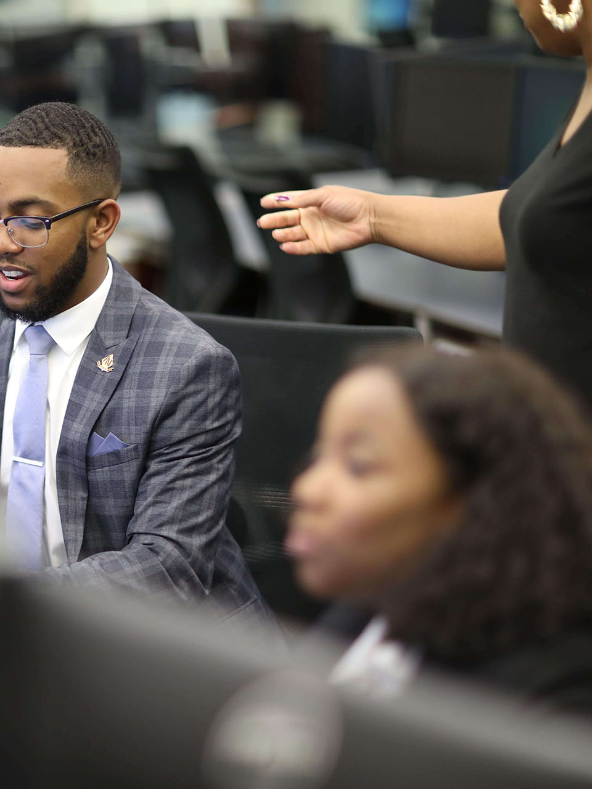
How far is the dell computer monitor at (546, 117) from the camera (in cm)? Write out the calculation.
Endpoints: (534, 57), (515, 177)
True span ~ 18.5 cm
Span in pixels = sqrt((534 - 515)**2 + (177 - 57)**2) = 121 px
Focal length ~ 3410 px
Depth = focal length * true span / span in pixels = 3410 * 18.5 / 121 = 521.4 cm
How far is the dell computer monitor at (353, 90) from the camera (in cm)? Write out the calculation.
Endpoints: (350, 44), (350, 145)
True span ~ 22.2 cm
Span in pixels = 145 - 44 = 101 px
Depth = focal length * true span / span in pixels = 3410 * 22.2 / 101 = 749.5 cm
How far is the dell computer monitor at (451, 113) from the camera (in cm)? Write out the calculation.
Endpoints: (385, 123), (513, 122)
True span ~ 22.2 cm
Span in pixels = sqrt((513 - 385)**2 + (123 - 122)**2) = 128 px
Depth = focal length * true span / span in pixels = 3410 * 22.2 / 128 = 591.4 cm
